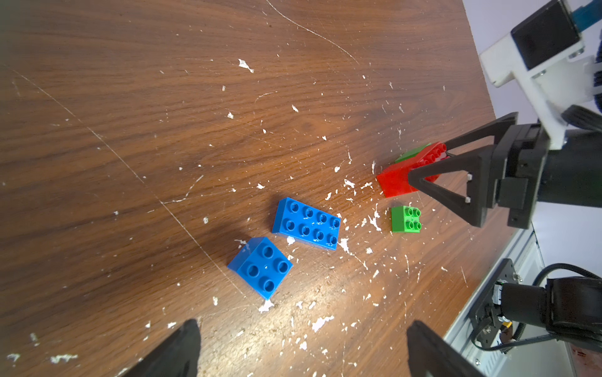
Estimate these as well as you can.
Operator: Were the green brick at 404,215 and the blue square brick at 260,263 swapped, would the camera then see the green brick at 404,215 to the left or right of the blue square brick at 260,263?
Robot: left
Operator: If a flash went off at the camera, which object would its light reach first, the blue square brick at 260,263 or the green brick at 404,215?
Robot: the blue square brick
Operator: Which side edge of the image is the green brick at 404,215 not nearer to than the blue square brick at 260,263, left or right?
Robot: left
